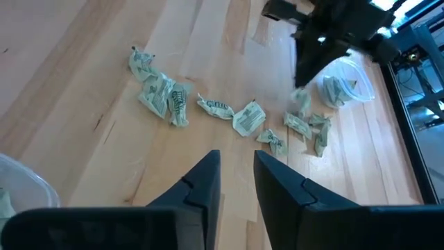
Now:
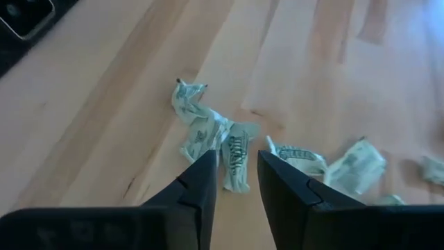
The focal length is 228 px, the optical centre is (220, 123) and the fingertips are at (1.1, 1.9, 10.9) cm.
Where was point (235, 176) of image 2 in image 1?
[179, 115]
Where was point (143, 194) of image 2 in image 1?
[111, 128]
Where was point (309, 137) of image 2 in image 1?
[224, 96]
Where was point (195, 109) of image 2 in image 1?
[148, 70]
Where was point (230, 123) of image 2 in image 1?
[173, 82]
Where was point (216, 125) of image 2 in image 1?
[164, 82]
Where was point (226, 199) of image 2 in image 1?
[173, 132]
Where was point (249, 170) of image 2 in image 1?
[186, 112]
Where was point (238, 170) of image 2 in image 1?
[181, 111]
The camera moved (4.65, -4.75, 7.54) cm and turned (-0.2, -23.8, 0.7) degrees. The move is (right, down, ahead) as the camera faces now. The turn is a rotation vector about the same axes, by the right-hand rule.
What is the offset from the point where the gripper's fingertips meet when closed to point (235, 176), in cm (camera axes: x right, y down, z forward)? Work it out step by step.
Match in image 1: (179, 115)
Lens distortion: small
With the camera's turn undone = (179, 115) rotated by (0.2, 23.8, -0.7) degrees = (275, 114)
Parallax in y = 114 - 176 = -62 px
Pixels from centre = 114 - 123 = -9 px
Depth = (focal length * move down - pixels from centre * move ahead) / parallax = (228 * (-4.75) - (-9) * 7.54) / (-62) = (-1083 - (-67.86)) / (-62) = -1015.14 / (-62) = 16.4 cm
Right of the camera = (x - centre x) * depth / focal length = (235 - 220) * 16.4 / 228 = 1.1 cm
Down from the camera = (y - centre y) * depth / focal length = (176 - 123) * 16.4 / 228 = 3.8 cm
From the fingertips = (right, down, depth) - fingertips = (1.1, 3.8, 16.4) - (1.1, 1.9, 10.9) = (0.0, 1.9, 5.5) cm
Would closing now pinch that exact spot? no
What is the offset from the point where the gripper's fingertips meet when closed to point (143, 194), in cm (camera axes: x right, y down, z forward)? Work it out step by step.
Match in image 1: (111, 128)
Lens distortion: small
With the camera's turn undone = (111, 128) rotated by (0.2, 23.8, -0.7) degrees = (213, 127)
Parallax in x = 213 - 143 = 70 px
Pixels from centre = 213 - 220 = -7 px
Depth = (focal length * move right - pixels from centre * move ahead) / parallax = (228 * 4.65 - (-7) * 7.54) / 70 = (1060.2 - (-52.78)) / 70 = 1112.98 / 70 = 15.9 cm
Right of the camera = (x - centre x) * depth / focal length = (143 - 220) * 15.9 / 228 = -5.4 cm
Down from the camera = (y - centre y) * depth / focal length = (194 - 123) * 15.9 / 228 = 5.0 cm
From the fingertips = (right, down, depth) - fingertips = (-5.4, 5.0, 15.9) - (1.1, 1.9, 10.9) = (-6.5, 3.1, 5.0) cm
Would closing now pinch that exact spot? no
